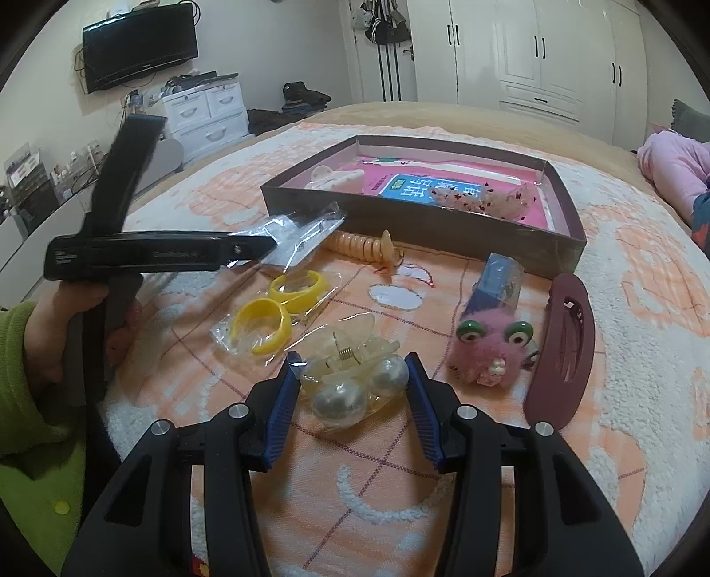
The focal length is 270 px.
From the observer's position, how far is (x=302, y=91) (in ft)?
6.237

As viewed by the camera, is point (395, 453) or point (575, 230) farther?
point (575, 230)

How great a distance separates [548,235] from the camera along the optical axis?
15.1 cm

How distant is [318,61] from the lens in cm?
209.0

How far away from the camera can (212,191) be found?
14.92 inches

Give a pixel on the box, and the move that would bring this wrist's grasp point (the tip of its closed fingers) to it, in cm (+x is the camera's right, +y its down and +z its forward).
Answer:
[444,227], offset (6.8, -8.5, 6.3)

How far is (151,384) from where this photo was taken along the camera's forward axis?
13.4 centimetres

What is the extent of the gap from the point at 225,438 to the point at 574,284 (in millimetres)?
200

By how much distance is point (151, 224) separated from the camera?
0.327 metres

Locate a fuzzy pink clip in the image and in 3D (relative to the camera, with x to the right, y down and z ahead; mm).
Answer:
[488,351], at (60, 26, 108)

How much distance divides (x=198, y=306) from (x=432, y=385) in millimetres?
172

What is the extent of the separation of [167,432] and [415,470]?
0.091m

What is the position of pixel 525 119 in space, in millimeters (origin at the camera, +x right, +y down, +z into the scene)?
(877, -875, 962)

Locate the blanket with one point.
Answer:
(621,355)

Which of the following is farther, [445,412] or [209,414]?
[209,414]

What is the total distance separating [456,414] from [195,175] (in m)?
0.617

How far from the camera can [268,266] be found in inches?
7.55

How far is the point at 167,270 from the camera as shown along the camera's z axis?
0.133 meters

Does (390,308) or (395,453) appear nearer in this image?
(395,453)

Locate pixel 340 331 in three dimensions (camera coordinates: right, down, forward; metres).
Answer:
(-0.005, 0.017, 0.118)
